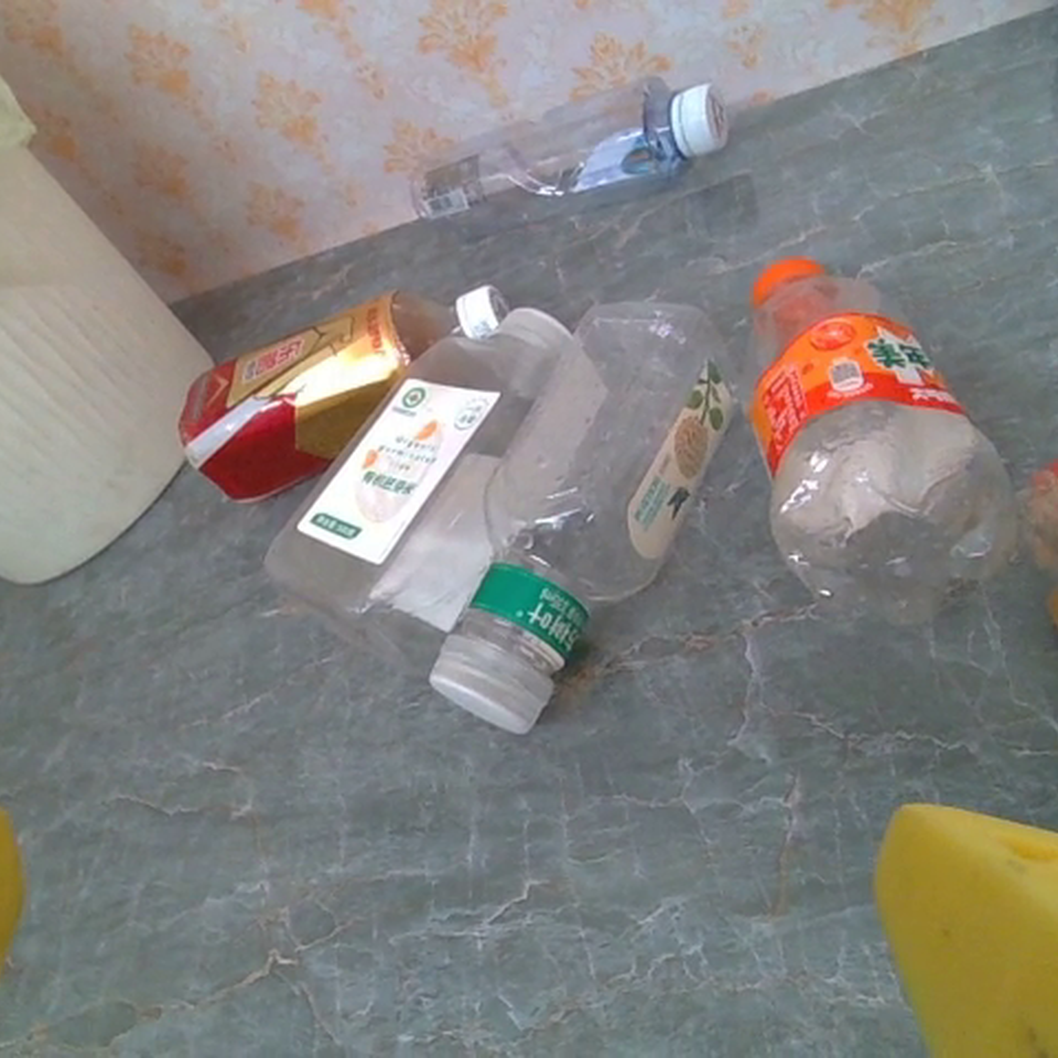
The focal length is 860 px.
(1) Looking through the camera, which side of the red-and-gold bottle @ (294, 386) does the green-banded bottle @ (591, 497) sit on, right or left? Format: JSON
Solution: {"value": "right"}
(2) To find the red-and-gold bottle @ (294, 386) in a copy of this photo rotated 180 degrees, should you look on the right or left? Format: JSON
Solution: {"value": "right"}
(3) If only the right half of the picture were kept, would the orange-capped bottle @ (867, 441) be cropped out? Format: JSON
Solution: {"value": "no"}
(4) To push the white-labelled bottle @ (393, 474) closer to the orange-capped bottle @ (867, 441), which way in the camera image should the gripper shove it, right or left? Format: JSON
Solution: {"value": "right"}
(5) If a cursor that belongs on the white-labelled bottle @ (393, 474) sat on the green-banded bottle @ (591, 497) instead, which way would it be off, right or left? Format: JSON
Solution: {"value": "right"}
